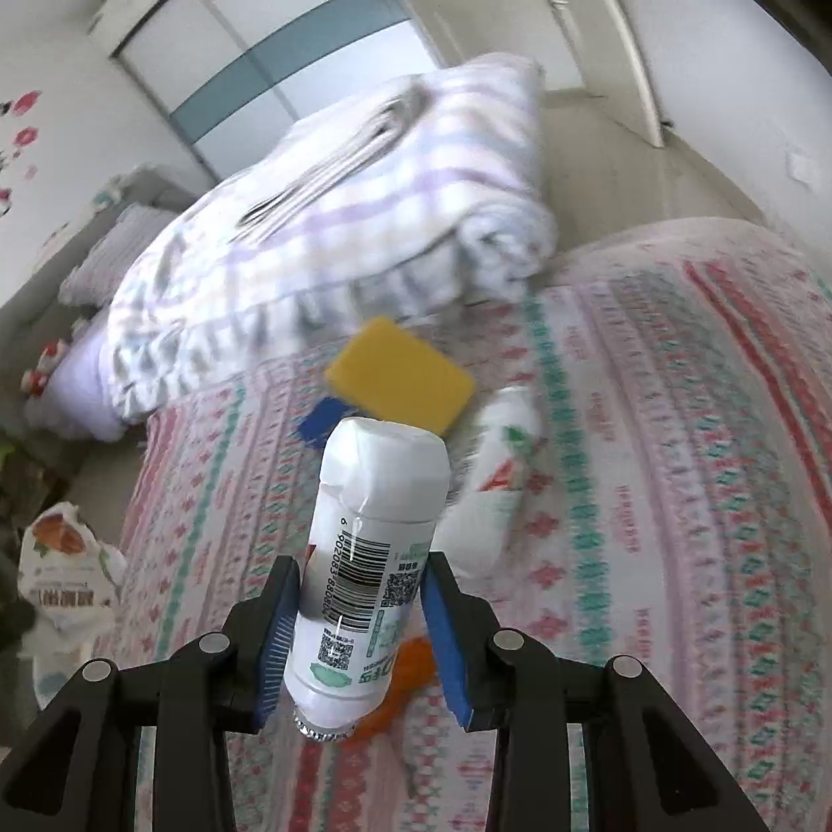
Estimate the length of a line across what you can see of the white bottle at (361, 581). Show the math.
Actual size ≈ 3.3 cm
Edges: (303, 570), (417, 592)
Size in pixels = √((417 − 303)² + (592 − 570)²) = 116 px
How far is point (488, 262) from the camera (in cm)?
24.5
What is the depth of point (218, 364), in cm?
41.5
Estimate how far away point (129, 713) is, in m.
0.061
